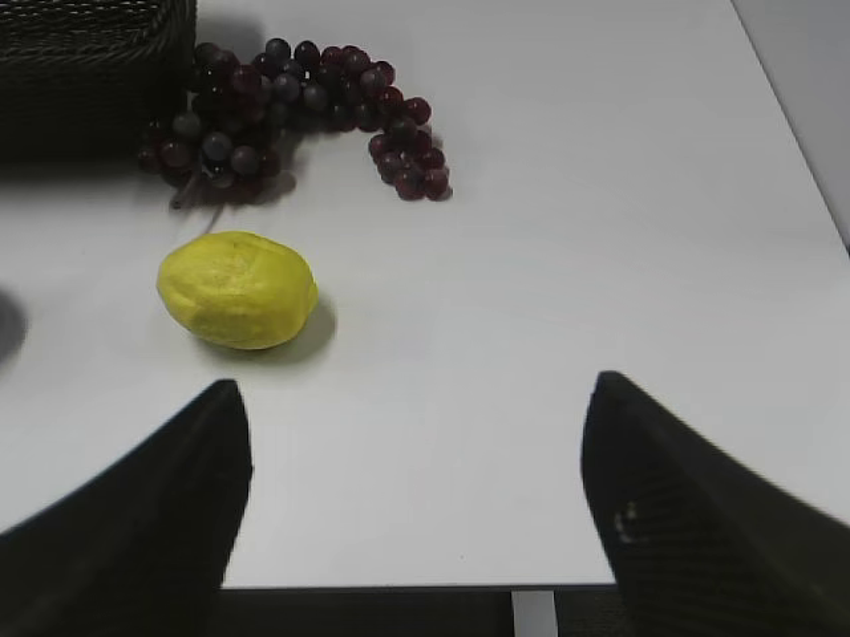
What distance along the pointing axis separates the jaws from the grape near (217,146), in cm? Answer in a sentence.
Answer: Projected onto the approach axis, the distance from the fingertips to the grape near (217,146) comes to 29.7 centimeters.
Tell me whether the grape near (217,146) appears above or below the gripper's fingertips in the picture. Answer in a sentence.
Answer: In the picture, the grape near (217,146) is above the gripper's fingertips.
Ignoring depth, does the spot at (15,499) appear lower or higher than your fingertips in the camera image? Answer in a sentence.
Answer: In the camera image, the spot at (15,499) appears lower than the fingertips.
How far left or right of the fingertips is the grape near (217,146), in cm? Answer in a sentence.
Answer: I need to move sideways to line up with the grape near (217,146), and the move is 11.7 centimeters left.
